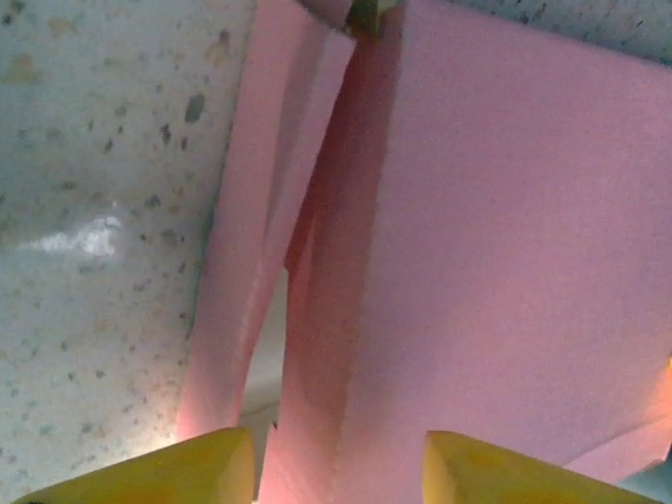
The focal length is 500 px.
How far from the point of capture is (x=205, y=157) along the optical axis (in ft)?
0.313

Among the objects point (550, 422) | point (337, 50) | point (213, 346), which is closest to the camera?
point (337, 50)

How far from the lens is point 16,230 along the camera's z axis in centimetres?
8.3

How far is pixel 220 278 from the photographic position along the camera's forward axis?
0.106m

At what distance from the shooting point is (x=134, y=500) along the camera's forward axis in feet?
0.220

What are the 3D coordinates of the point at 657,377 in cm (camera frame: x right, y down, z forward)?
(12.9, 5.1, 19.9)

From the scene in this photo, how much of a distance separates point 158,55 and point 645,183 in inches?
5.17

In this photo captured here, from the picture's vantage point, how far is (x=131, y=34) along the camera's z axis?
75mm

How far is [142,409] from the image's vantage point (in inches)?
5.32

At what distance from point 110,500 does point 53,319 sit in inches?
1.86

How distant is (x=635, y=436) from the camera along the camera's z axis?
21.1 cm

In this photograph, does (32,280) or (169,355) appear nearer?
(32,280)

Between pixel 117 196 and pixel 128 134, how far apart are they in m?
0.012

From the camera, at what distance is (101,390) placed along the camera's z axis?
121 millimetres

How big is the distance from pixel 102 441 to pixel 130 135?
0.304 feet

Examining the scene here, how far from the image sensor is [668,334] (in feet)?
0.627

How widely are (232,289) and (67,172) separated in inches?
1.46

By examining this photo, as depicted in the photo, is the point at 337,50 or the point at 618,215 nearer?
the point at 337,50

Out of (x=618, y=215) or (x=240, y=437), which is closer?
(x=240, y=437)

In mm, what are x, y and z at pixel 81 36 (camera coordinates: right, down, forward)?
(-36, -30, 71)

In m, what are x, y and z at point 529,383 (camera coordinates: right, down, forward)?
(0.055, 0.038, 0.142)

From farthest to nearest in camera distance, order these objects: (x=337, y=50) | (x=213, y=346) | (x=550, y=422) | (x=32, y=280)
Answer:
(x=550, y=422), (x=213, y=346), (x=32, y=280), (x=337, y=50)

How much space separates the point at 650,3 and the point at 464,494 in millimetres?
154
